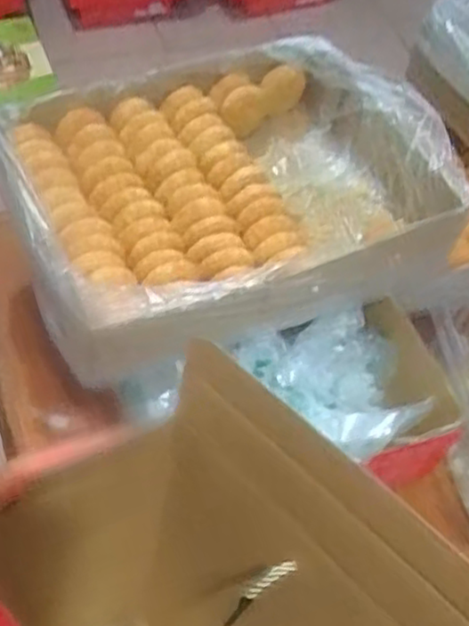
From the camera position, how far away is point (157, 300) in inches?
26.65

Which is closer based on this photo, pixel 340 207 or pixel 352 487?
pixel 352 487

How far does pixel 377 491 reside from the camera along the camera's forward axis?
28.8 cm

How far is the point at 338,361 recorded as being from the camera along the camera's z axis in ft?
2.54

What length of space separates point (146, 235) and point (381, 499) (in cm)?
53.1

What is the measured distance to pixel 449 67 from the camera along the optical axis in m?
1.09

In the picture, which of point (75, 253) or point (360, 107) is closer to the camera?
point (75, 253)

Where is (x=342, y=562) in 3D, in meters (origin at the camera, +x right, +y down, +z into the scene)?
(0.050, 0.115, 0.313)

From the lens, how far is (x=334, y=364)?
0.77m

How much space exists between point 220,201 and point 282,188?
11.9 cm

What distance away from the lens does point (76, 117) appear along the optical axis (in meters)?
0.86

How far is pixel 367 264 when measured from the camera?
2.530 feet

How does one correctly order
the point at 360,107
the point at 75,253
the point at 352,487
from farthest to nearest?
the point at 360,107 → the point at 75,253 → the point at 352,487

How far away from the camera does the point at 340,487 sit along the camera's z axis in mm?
299

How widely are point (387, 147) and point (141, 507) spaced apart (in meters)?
0.62

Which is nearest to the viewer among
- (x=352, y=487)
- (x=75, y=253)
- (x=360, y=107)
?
(x=352, y=487)

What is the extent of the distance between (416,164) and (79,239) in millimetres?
385

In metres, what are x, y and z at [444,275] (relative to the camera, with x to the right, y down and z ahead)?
(0.265, -0.039, 0.949)

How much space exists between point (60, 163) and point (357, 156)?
363 millimetres

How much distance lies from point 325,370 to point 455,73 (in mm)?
543

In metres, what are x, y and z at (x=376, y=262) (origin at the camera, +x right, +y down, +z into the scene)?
(0.146, -0.046, 0.774)

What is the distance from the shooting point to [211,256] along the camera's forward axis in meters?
0.76

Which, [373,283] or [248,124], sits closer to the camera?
[373,283]
